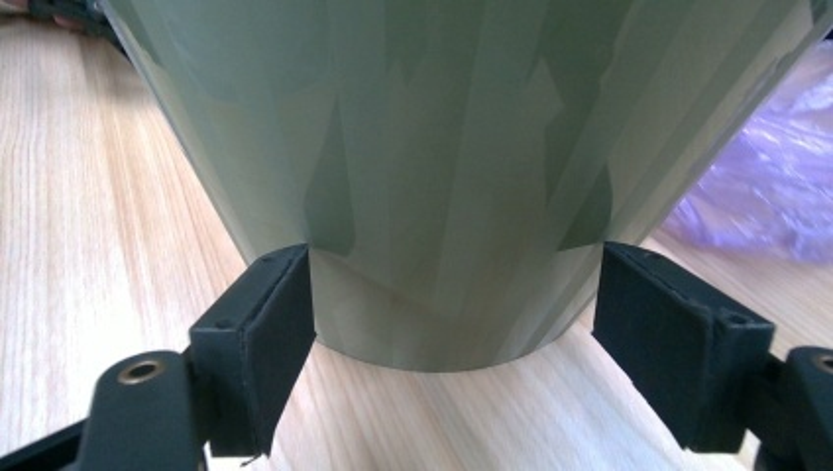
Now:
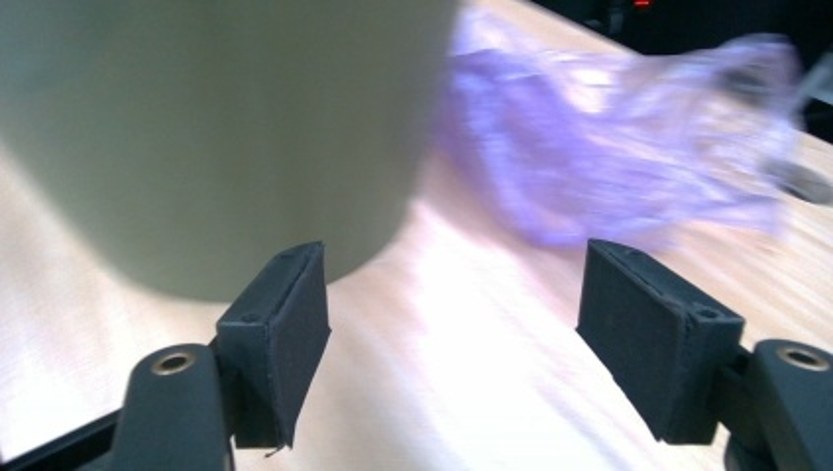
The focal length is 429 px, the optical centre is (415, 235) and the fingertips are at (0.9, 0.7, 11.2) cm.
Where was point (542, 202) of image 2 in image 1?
[710, 199]
